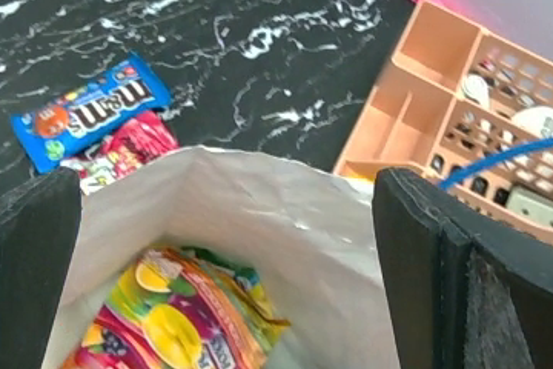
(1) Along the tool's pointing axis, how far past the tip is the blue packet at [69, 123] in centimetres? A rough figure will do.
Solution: 25
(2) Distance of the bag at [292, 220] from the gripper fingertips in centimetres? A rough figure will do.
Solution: 16
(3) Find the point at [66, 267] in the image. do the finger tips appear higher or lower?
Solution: Higher
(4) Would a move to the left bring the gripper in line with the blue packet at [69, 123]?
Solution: Yes
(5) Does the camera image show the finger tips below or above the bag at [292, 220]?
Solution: Above
